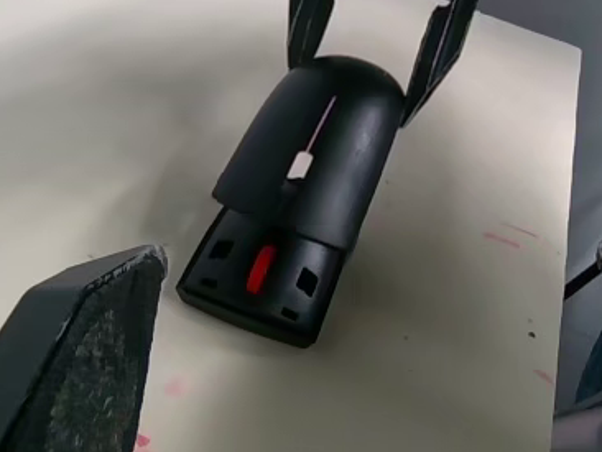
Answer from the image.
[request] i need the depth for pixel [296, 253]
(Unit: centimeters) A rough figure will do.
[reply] It's roughly 24 centimeters from the lens.
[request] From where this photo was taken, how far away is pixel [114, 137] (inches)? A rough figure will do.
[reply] 12 inches, roughly.
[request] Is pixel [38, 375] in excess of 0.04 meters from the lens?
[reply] Yep
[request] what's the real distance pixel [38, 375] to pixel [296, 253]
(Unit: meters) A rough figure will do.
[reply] Straight line: 0.17 meters.
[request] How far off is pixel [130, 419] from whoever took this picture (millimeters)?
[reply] Its depth is about 88 millimeters.
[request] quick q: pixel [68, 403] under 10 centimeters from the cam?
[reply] Yep
